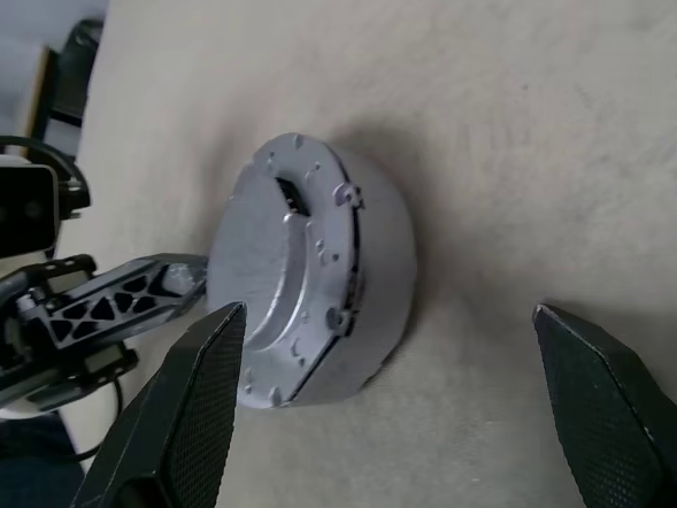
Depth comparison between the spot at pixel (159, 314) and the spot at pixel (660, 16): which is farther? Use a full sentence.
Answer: Depth comparison of the spot at pixel (159, 314) and the spot at pixel (660, 16): the farther is the spot at pixel (159, 314).
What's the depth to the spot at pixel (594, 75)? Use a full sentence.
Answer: In this image, the depth of the spot at pixel (594, 75) is roughly 100 mm.
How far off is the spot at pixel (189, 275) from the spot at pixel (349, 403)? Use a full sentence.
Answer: The real-world distance between the spot at pixel (349, 403) and the spot at pixel (189, 275) is approximately 89 mm.
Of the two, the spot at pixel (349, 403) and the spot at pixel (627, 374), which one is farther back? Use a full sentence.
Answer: Of the spot at pixel (349, 403) and the spot at pixel (627, 374), the camera is farther from the spot at pixel (349, 403).
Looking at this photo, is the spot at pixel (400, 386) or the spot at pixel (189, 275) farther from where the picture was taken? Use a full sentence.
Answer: Of the spot at pixel (400, 386) and the spot at pixel (189, 275), the more distant from the viewpoint is the spot at pixel (189, 275).
